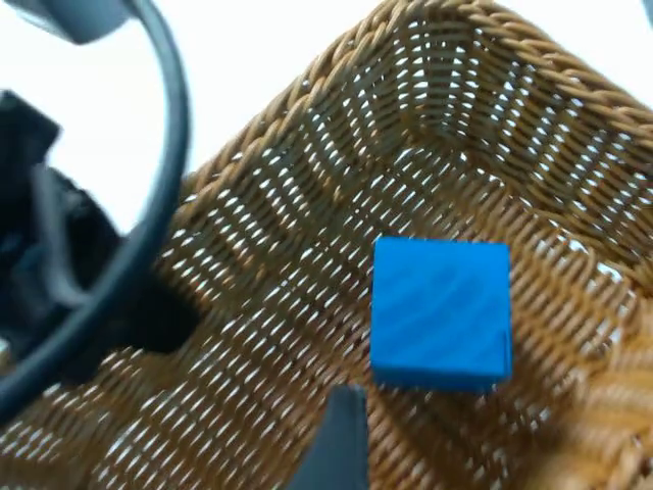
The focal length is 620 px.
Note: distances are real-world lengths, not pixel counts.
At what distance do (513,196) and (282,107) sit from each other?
0.154 m

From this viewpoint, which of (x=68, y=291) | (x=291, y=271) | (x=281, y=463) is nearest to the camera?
(x=68, y=291)

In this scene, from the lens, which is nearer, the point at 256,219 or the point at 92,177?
the point at 256,219

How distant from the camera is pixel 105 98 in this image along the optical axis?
515 mm

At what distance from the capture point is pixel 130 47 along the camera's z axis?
53.9 centimetres

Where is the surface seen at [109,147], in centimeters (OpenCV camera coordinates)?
(-17.0, -9.1, 49.4)

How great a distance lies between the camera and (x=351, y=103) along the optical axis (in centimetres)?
33.1

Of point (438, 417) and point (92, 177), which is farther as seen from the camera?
point (92, 177)

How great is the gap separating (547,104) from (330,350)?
0.171 m

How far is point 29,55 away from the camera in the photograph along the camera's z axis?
539 mm

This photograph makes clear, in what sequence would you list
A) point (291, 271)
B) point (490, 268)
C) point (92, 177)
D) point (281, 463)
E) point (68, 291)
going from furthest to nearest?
1. point (92, 177)
2. point (291, 271)
3. point (281, 463)
4. point (490, 268)
5. point (68, 291)

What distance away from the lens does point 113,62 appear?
53.3 cm

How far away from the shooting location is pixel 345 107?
32.9cm

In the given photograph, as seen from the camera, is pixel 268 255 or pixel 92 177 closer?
pixel 268 255

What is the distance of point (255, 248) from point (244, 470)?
116 mm

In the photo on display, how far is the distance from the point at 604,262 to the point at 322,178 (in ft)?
0.539

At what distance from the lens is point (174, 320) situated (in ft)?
0.860

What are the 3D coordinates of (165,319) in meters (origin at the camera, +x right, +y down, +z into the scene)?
(-0.066, 0.023, 0.257)

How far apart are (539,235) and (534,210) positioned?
15 millimetres

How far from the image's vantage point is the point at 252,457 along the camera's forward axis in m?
0.325

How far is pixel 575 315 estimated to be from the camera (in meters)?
0.341

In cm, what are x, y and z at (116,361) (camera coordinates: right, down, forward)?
(-10.6, 5.1, 31.9)

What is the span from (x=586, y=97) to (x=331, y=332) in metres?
0.176
